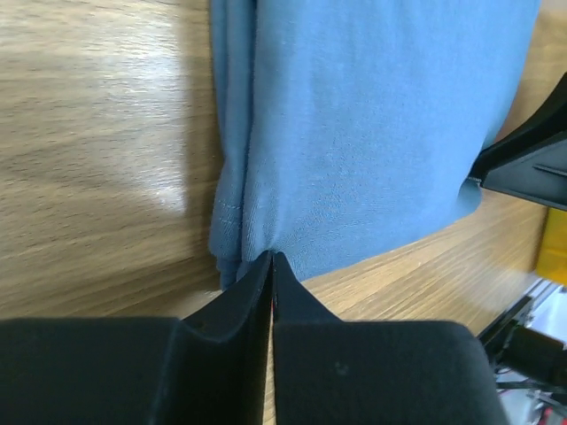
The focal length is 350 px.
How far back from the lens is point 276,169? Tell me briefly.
Close to 5.6 inches.
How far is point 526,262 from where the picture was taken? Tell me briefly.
Roughly 19.3 inches from the viewpoint.
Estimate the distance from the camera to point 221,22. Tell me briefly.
Roughly 4.9 inches from the viewpoint.
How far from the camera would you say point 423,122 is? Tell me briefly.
About 8.1 inches from the camera.
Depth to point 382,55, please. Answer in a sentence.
That's 6.5 inches.
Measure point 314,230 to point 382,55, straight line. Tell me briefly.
About 3.6 inches.
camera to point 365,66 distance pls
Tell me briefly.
6.3 inches from the camera.
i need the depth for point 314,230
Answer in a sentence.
Point 314,230 sits about 6.6 inches away.
